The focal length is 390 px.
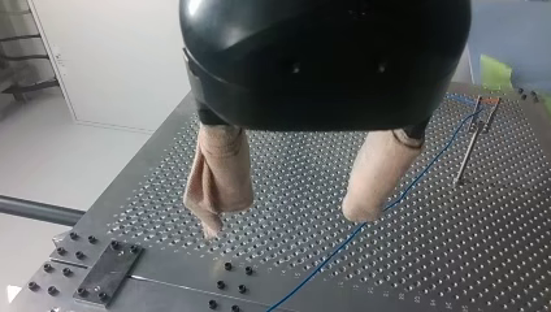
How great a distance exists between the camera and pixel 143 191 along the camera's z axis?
0.68 m

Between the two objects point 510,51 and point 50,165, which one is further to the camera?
point 50,165

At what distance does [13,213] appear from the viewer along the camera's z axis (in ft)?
2.26

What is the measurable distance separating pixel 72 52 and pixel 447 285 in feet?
5.68

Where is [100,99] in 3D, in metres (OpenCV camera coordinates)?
(-0.828, -0.318, 1.830)

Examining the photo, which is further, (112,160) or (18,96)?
(18,96)

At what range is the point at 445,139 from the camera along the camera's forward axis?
81.4 centimetres

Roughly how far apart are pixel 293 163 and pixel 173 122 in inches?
11.20

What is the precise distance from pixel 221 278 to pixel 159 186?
0.23 m

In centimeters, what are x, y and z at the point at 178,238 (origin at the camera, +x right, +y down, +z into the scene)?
(-15.4, 10.7, 60.1)

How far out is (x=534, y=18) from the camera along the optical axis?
1.16 m

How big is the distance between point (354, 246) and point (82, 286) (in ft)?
1.25

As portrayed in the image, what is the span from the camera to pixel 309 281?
0.55m

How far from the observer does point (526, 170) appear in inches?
29.02

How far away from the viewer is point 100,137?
190.0cm

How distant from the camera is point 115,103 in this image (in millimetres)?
1827

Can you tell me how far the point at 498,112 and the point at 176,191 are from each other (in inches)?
28.54

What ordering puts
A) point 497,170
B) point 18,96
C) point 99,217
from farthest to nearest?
point 18,96, point 497,170, point 99,217

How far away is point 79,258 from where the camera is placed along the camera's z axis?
0.57 metres

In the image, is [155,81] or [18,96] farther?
[18,96]

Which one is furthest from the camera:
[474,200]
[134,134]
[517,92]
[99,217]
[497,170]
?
[134,134]

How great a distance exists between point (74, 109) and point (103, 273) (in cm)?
160.7

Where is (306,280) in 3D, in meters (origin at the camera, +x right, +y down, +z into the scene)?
(0.035, 0.151, 0.532)
